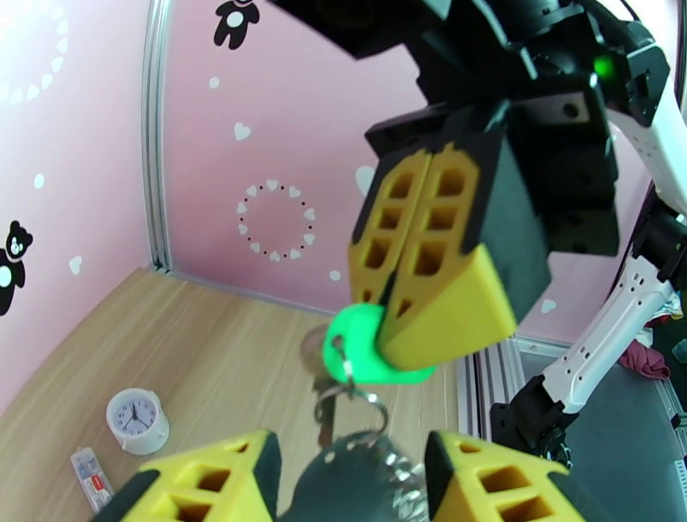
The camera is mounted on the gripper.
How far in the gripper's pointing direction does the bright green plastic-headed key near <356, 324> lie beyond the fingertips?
Around 1.5 centimeters
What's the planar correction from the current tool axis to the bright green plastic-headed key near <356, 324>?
Left: 0.1 centimeters / up: 3.1 centimeters
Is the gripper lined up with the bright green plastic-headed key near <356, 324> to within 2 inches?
Yes
